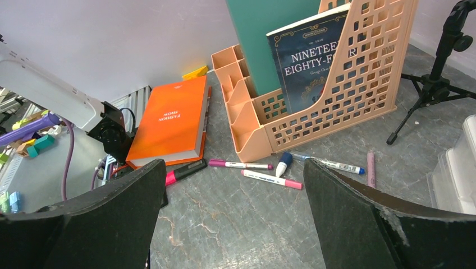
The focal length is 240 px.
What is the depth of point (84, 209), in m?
0.07
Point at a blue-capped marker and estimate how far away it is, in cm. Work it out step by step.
Location: (286, 158)
Endpoints: (276, 176), (289, 153)
Span in pixels = √((289 − 276)² + (176 − 153)²) = 26 px
Actual span ≈ 5.1 cm
Depth = focal length × actual span / span in pixels = 240 × 5.1 / 26 = 47.1 cm
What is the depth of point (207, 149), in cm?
57.0
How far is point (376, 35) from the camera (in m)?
0.35
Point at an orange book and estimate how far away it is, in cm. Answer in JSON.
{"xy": [169, 139], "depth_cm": 56.1}
